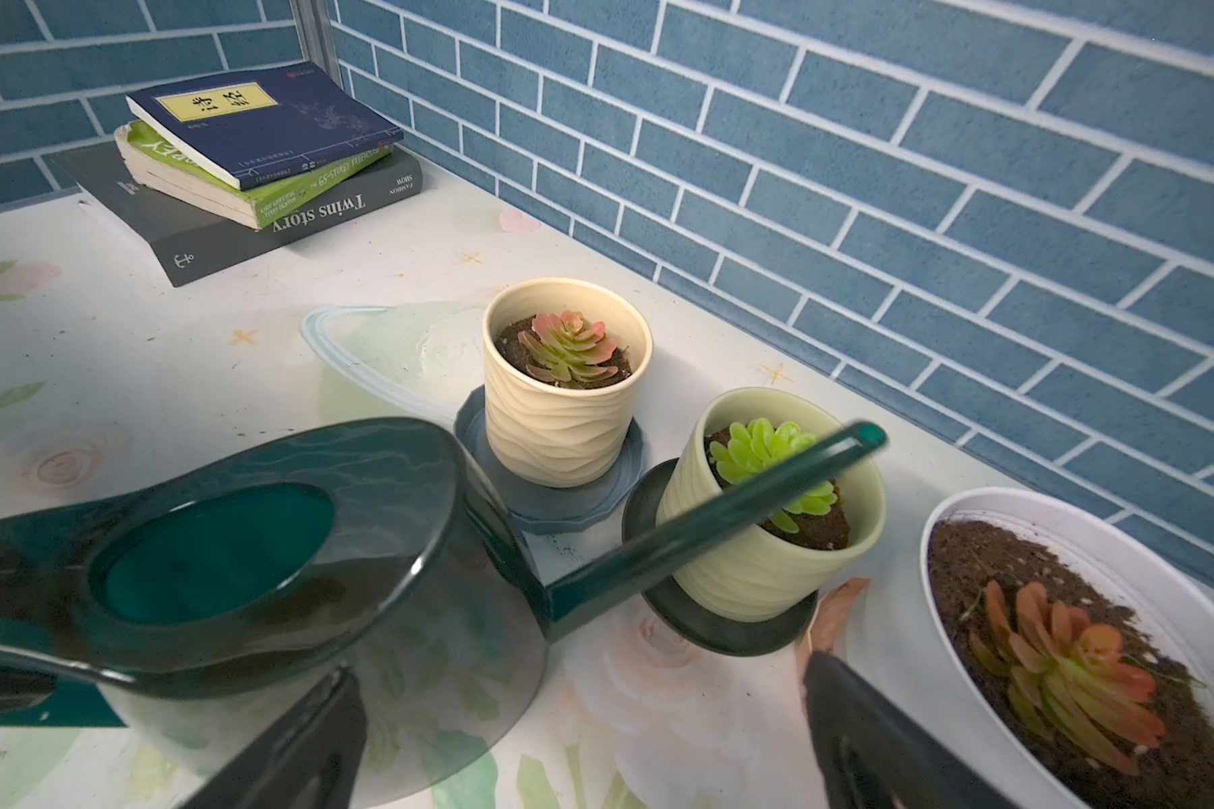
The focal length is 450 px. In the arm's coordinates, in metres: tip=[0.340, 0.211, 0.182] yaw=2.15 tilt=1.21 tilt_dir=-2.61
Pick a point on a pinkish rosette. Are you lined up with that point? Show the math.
Pinkish rosette: pixel (566, 347)
Going straight down, the gripper lands at: (528, 788)
Gap right in the picture ≈ 0.003 m
Gap up in the picture ≈ 0.198 m
Picture right, in the arm's axes = (cos(yaw), sin(yaw)) = (cos(2.15), sin(2.15)) = (-0.547, 0.837)
Picture up, in the arm's axes = (-sin(yaw), cos(yaw)) = (-0.837, -0.547)
Move = gap right × picture right + gap up × picture up = 0.003 × (-0.547, 0.837) + 0.198 × (-0.837, -0.547) = (-0.167, -0.106) m
Target = tip + move = (0.340, 0.211) + (-0.167, -0.106) = (0.173, 0.105) m
Length of the move = √((-0.167)² + (-0.106)²) = 0.198 m
Lined up (within 0.02 m)? 0.198 ≥ 0.02, so no
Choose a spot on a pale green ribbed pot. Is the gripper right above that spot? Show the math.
Pale green ribbed pot: pixel (754, 568)
Going straight down, the gripper lands at: (528, 788)
Gap right in the picture ≈ 0.104 m
Gap up in the picture ≈ 0.079 m
Picture right, in the arm's axes = (cos(yaw), sin(yaw)) = (cos(2.15), sin(2.15)) = (-0.547, 0.837)
Picture up, in the arm's axes = (-sin(yaw), cos(yaw)) = (-0.837, -0.547)
Move = gap right × picture right + gap up × picture up = 0.104 × (-0.547, 0.837) + 0.079 × (-0.837, -0.547) = (-0.123, 0.044) m
Target = tip + move = (0.340, 0.211) + (-0.123, 0.044) = (0.217, 0.255) m
Length of the move = √((-0.123)² + 0.044²) = 0.131 m
Lined up (within 0.02 m)? 0.131 ≥ 0.02, so no
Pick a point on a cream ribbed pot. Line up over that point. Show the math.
Cream ribbed pot: pixel (556, 427)
Going straight down, the gripper lands at: (528, 788)
Gap right in the picture ≈ 0.000 m
Gap up in the picture ≈ 0.150 m
Picture right, in the arm's axes = (cos(yaw), sin(yaw)) = (cos(2.15), sin(2.15)) = (-0.547, 0.837)
Picture up, in the arm's axes = (-sin(yaw), cos(yaw)) = (-0.837, -0.547)
Move = gap right × picture right + gap up × picture up = 0.000 × (-0.547, 0.837) + 0.150 × (-0.837, -0.547) = (-0.126, -0.082) m
Target = tip + move = (0.340, 0.211) + (-0.126, -0.082) = (0.214, 0.129) m
Length of the move = √((-0.126)² + (-0.082)²) = 0.150 m
Already lined up (within 0.02 m)? 0.150 ≥ 0.02, so no
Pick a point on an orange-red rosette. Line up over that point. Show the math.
Orange-red rosette: pixel (1069, 672)
Going straight down, the gripper lands at: (528, 788)
Gap right in the picture ≈ 0.205 m
Gap up in the picture ≈ 0.028 m
Picture right, in the arm's axes = (cos(yaw), sin(yaw)) = (cos(2.15), sin(2.15)) = (-0.547, 0.837)
Picture up, in the arm's axes = (-sin(yaw), cos(yaw)) = (-0.837, -0.547)
Move = gap right × picture right + gap up × picture up = 0.205 × (-0.547, 0.837) + 0.028 × (-0.837, -0.547) = (-0.136, 0.156) m
Target = tip + move = (0.340, 0.211) + (-0.136, 0.156) = (0.204, 0.367) m
Length of the move = √((-0.136)² + 0.156²) = 0.207 m
Already lined up (within 0.02 m)? 0.207 ≥ 0.02, so no
